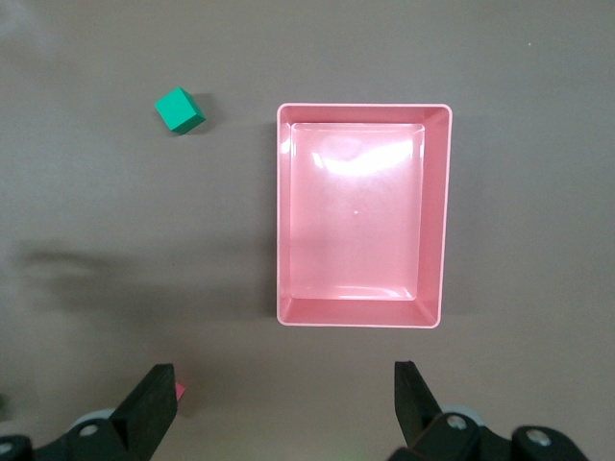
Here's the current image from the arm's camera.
Does the left side of the frame lie nearer to the green foam cube at (178, 109) than the right side does?
Answer: yes
If the green foam cube at (178, 109) were pushed to the right in the image, would it end up nearer the photo's centre?
Answer: yes
